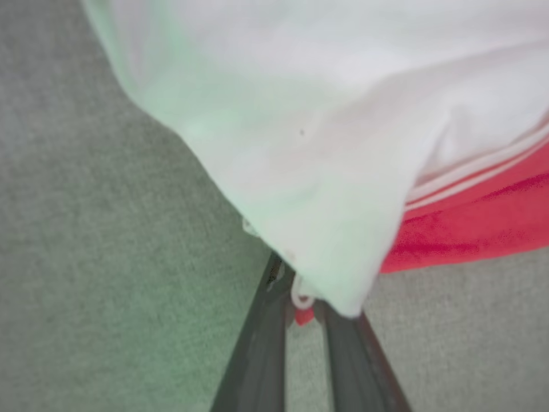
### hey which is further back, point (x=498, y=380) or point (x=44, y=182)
point (x=498, y=380)

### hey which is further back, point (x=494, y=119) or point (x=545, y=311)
point (x=545, y=311)

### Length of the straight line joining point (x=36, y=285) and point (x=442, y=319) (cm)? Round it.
14

